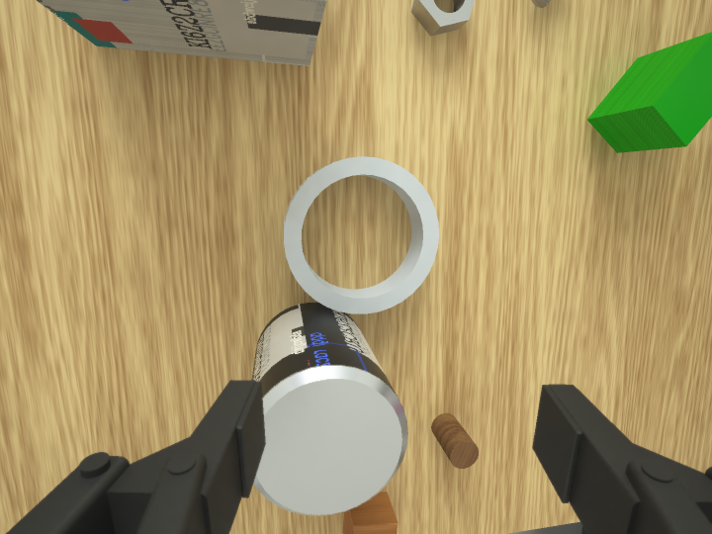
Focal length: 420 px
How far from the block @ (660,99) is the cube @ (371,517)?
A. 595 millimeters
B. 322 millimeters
B. 322 millimeters
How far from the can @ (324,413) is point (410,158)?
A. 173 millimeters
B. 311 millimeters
A. 173 millimeters
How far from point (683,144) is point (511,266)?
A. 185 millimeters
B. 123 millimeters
B. 123 millimeters
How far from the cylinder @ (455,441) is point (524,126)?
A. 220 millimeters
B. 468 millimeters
A. 220 millimeters
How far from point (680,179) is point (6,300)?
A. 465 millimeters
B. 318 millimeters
A. 465 millimeters
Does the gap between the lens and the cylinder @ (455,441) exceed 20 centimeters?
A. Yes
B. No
A. Yes
